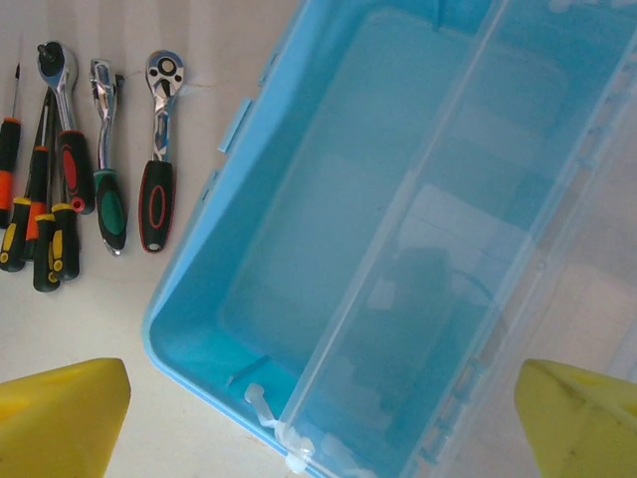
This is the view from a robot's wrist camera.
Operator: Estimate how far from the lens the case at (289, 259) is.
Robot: 265 mm
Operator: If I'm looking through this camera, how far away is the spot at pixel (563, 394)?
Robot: 78 mm
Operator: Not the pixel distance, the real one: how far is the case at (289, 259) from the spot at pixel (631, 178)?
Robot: 209 mm
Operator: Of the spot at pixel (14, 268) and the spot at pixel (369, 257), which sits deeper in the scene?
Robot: The spot at pixel (14, 268)
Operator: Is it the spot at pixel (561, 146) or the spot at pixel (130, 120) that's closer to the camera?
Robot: The spot at pixel (561, 146)
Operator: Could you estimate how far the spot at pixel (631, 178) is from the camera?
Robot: 221 mm
